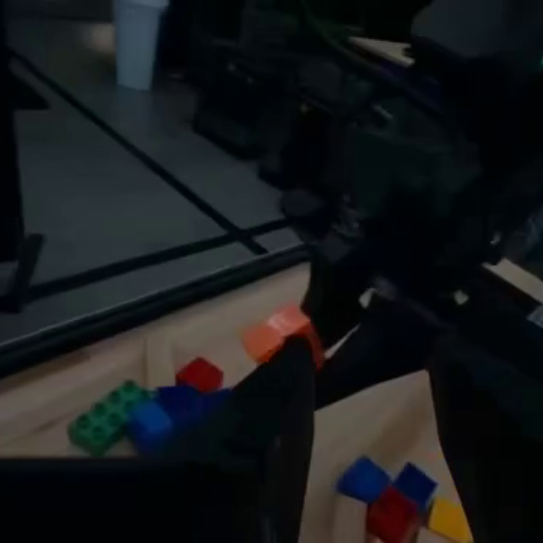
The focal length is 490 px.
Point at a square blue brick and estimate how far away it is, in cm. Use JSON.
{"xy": [364, 481], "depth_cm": 40.8}
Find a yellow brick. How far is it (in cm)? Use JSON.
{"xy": [447, 518], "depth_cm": 40.3}
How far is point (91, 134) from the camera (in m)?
2.688
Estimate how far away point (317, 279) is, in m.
0.272
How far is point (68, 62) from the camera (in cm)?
346.9
